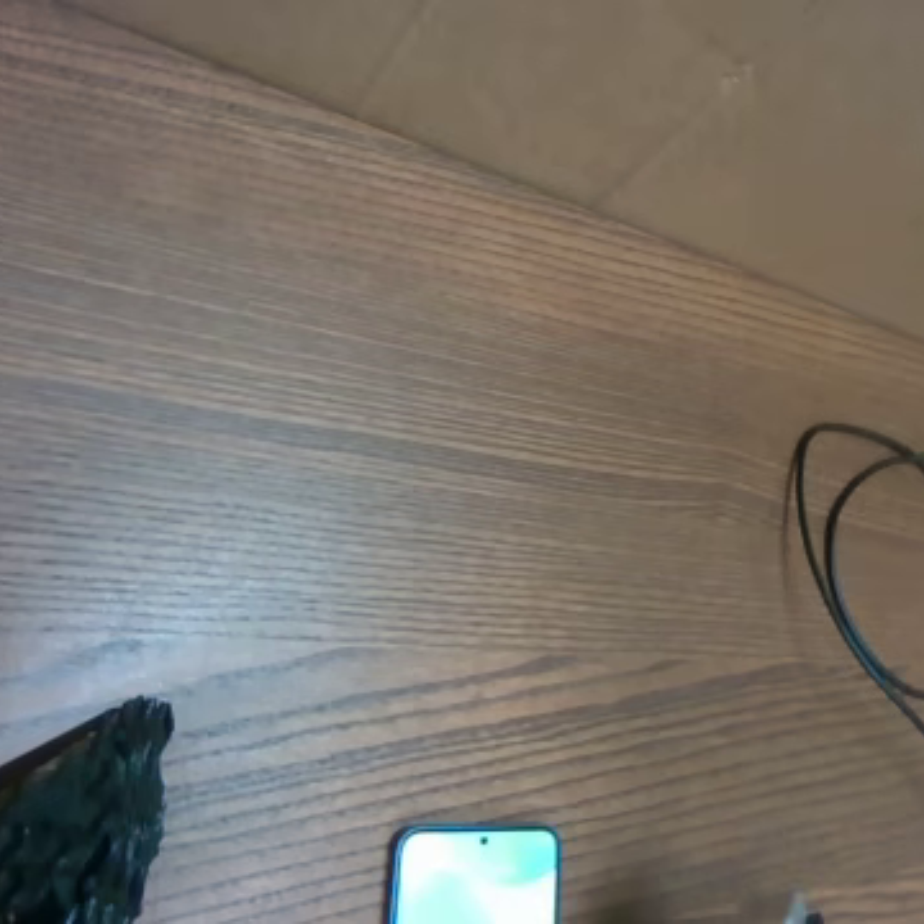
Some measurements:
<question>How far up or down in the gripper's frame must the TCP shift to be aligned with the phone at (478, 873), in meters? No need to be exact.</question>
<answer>down: 0.23 meters</answer>
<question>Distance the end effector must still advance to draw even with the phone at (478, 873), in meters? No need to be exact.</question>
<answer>0.16 meters</answer>
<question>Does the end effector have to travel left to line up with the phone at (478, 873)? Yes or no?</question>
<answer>yes</answer>
